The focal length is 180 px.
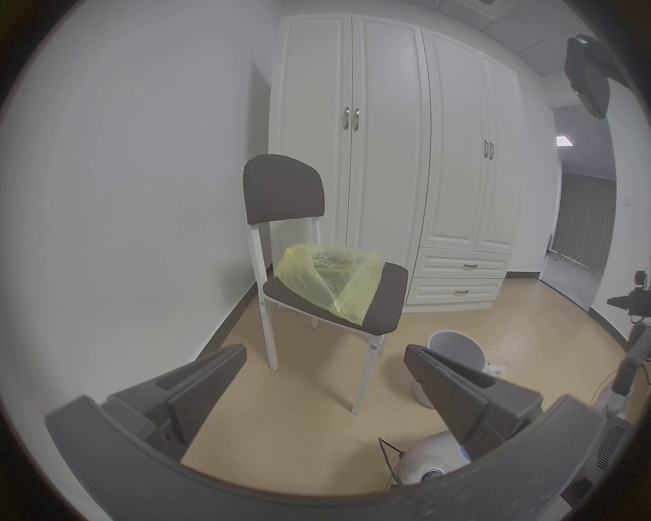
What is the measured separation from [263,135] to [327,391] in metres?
1.562

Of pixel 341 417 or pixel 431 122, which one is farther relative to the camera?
pixel 431 122

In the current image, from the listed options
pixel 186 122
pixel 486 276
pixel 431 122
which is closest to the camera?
pixel 186 122

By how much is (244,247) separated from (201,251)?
36.8 cm

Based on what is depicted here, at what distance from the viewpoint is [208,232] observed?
679mm

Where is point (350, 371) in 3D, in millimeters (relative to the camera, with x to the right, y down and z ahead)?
(107, 470, 670)

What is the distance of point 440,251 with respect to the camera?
88.3 centimetres

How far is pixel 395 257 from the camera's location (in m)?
0.910

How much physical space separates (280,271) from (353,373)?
1.768 ft

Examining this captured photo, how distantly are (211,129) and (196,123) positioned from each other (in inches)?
4.02

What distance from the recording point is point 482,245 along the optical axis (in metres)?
0.853

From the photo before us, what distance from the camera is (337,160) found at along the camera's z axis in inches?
29.54

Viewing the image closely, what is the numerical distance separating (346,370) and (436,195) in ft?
3.091

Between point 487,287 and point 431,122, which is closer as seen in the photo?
point 431,122

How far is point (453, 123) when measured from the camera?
628 mm

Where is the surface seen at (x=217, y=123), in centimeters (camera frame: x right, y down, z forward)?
(-49.8, -63.2, 59.9)

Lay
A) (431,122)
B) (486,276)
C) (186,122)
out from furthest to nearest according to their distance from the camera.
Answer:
(486,276), (431,122), (186,122)

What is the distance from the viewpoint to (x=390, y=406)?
0.509 meters

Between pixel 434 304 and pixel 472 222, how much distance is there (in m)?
0.555

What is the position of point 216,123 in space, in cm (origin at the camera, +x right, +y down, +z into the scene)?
(-49.9, -63.2, 59.6)

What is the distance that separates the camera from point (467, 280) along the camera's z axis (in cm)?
94.0

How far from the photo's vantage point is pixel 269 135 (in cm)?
70.9

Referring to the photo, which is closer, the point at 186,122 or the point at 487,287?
the point at 186,122
